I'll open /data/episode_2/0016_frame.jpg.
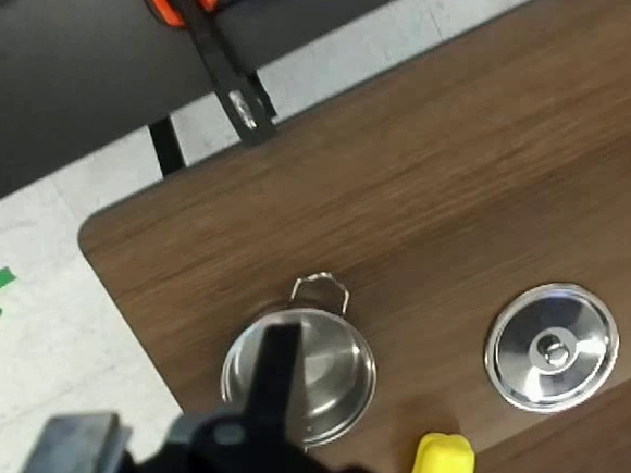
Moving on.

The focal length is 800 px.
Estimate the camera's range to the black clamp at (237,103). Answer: 415 mm.
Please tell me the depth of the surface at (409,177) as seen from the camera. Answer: 535 mm.
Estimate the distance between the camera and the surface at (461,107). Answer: 524 mm.
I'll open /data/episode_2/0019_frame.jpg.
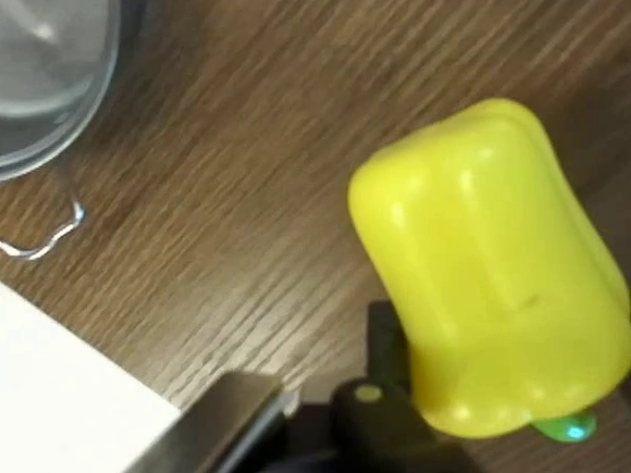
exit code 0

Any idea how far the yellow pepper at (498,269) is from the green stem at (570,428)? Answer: 38 mm.
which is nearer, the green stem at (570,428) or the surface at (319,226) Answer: The green stem at (570,428).
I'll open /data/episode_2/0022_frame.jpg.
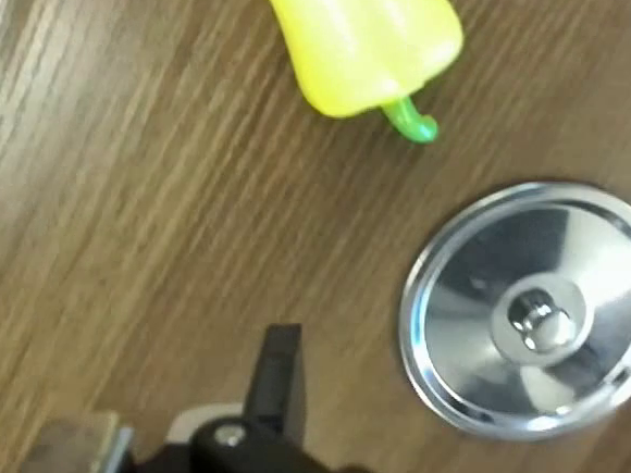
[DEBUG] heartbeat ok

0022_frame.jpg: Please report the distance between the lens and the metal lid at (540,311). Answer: 288 mm.
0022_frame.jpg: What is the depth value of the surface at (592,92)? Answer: 265 mm.
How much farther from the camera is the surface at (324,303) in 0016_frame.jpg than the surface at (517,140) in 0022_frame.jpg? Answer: 284 mm.
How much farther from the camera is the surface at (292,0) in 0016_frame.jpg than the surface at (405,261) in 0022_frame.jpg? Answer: 148 mm.
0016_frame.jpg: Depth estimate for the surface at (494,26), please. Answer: 512 mm.
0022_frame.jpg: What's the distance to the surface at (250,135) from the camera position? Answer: 267 mm.
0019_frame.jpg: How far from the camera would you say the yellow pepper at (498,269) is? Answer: 152 mm.
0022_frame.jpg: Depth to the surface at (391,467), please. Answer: 309 mm.
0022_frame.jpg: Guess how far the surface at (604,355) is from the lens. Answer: 293 mm.
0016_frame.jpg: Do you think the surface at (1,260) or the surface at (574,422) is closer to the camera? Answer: The surface at (574,422).
